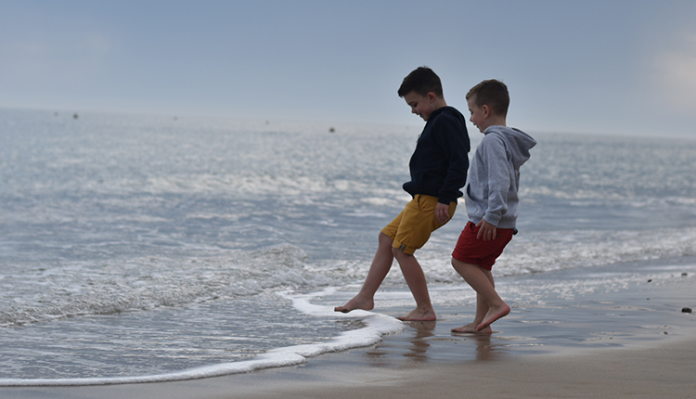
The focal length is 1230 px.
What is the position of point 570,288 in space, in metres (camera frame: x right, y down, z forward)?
(2.15, 0.86, 11.87)

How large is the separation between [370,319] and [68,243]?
872 cm

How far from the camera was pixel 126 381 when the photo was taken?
5.59 m

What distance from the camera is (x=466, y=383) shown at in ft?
18.0

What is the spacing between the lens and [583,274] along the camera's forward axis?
46.2 ft

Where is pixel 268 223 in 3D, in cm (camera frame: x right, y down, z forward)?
(-144, 43, 2227)

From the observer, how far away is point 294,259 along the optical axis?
47.5ft

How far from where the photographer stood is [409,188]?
824cm

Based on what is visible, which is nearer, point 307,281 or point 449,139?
point 449,139

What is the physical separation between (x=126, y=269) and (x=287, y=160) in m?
57.7

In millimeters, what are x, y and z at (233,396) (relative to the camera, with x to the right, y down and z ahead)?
(-479, 825, 5137)

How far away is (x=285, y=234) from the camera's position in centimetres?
1970

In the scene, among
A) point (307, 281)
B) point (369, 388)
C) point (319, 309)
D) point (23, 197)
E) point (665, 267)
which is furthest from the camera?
point (23, 197)

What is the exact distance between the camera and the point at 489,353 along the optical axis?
6637mm

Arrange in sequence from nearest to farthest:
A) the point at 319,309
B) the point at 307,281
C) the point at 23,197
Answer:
1. the point at 319,309
2. the point at 307,281
3. the point at 23,197

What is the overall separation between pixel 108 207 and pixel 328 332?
18.1 m

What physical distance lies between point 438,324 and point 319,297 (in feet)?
8.69

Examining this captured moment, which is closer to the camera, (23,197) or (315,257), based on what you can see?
(315,257)

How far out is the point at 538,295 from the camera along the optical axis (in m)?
11.0

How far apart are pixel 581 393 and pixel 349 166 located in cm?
5764

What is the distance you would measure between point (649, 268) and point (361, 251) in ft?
12.8

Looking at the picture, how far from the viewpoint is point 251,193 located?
33781 mm

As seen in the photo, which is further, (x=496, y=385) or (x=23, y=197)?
(x=23, y=197)
